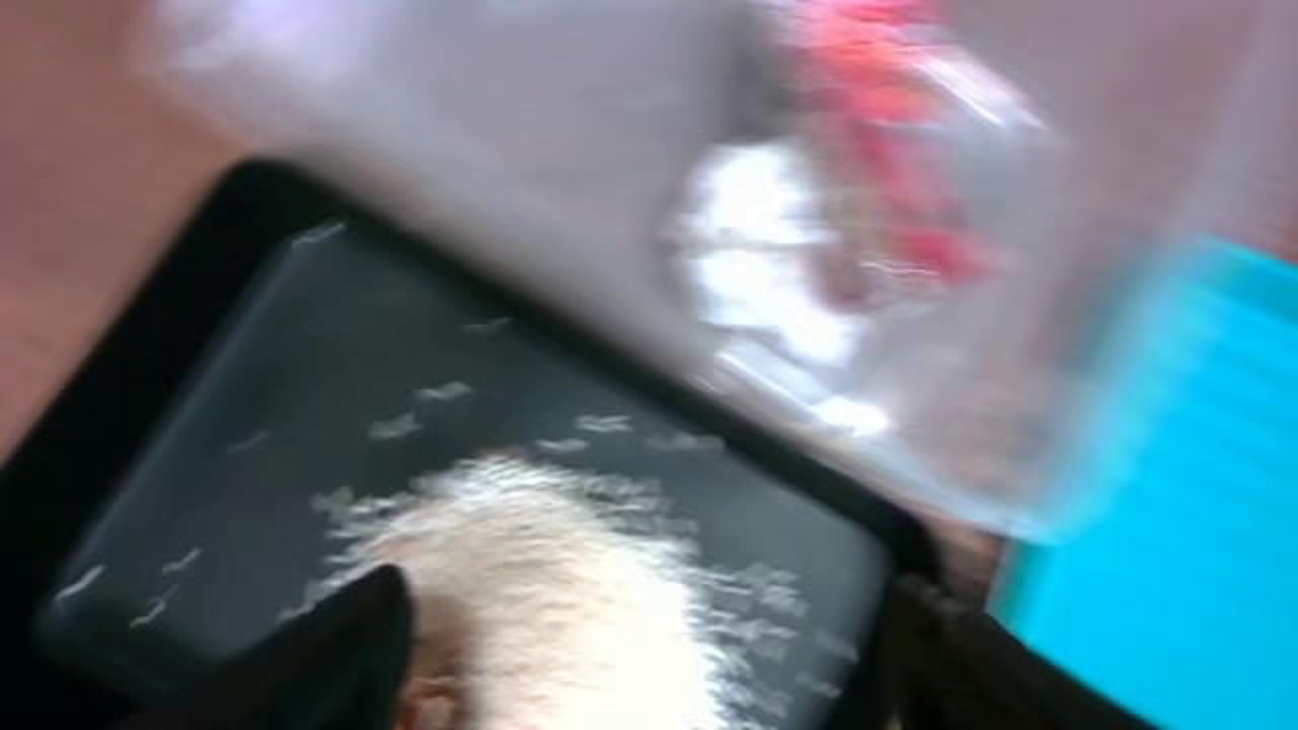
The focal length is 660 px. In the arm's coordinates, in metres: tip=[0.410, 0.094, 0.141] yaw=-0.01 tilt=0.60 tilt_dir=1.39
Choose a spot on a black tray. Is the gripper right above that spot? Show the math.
Black tray: pixel (305, 315)
Where the gripper would land: (602, 515)
Offset right in the picture ≈ -0.106 m
Offset up in the picture ≈ 0.069 m
Picture right, in the arm's axes = (cos(yaw), sin(yaw)) = (cos(-0.01), sin(-0.01)) = (1.000, -0.010)
Picture up, in the arm's axes = (-sin(yaw), cos(yaw)) = (0.010, 1.000)
Move = offset right × picture right + offset up × picture up = -0.106 × (1.000, -0.010) + 0.069 × (0.010, 1.000) = (-0.105, 0.070) m
Goal = tip + move = (0.410, 0.094) + (-0.105, 0.070) = (0.305, 0.164) m
Length of the move = √((-0.105)² + 0.070²) = 0.126 m
Lined up (within 0.02 m)? 0.126 ≥ 0.02, so no
